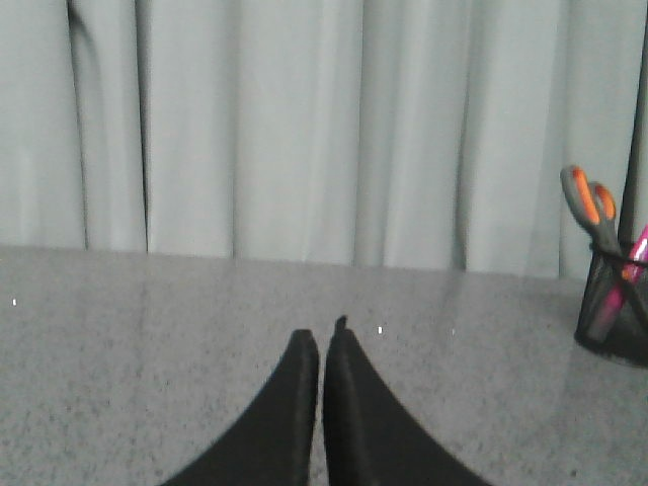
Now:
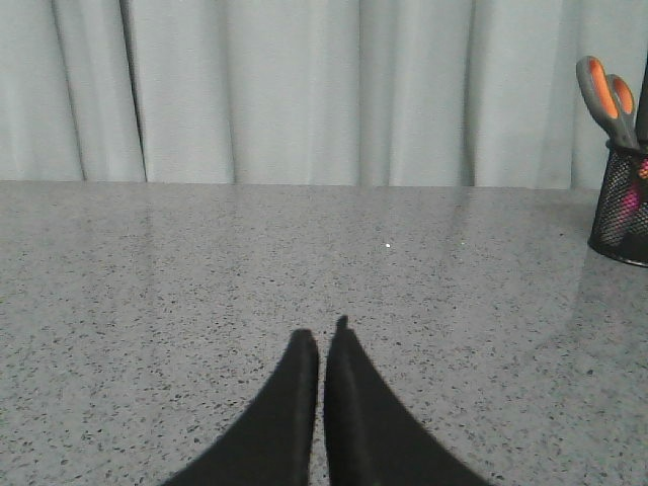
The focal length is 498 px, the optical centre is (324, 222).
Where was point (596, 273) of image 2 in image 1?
[582, 369]
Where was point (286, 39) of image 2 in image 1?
[291, 127]
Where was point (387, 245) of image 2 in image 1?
[379, 329]
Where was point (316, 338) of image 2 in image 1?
on the gripper
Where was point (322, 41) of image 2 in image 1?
[325, 131]
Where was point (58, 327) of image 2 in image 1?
[54, 403]
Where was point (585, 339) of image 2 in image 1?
[570, 438]
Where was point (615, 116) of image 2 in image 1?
[597, 222]
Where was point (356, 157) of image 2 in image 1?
[352, 238]
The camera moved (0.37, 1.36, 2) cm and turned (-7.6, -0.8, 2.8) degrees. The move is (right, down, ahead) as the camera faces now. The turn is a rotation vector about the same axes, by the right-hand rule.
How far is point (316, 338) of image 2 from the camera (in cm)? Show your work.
Match in image 1: it moves with the camera, so can't triangulate
Depth ~ 10.5 cm
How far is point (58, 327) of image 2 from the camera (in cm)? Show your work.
Match in image 1: (54, 403)
Lens distortion: small
Corrected for the turn = (54, 403) rotated by (7.6, 0.8, -2.8) degrees = (80, 342)
Disparity in x = 80 - 58 = 22 px
Pixels from centre = 80 - 324 = -244 px
Depth = (focal length * move right - pixels from centre * move ahead) / disparity = (498 * 0.37 - (-244) * 2) / 22 = (184.26 - (-488)) / 22 = 672.26 / 22 = 30.6 cm
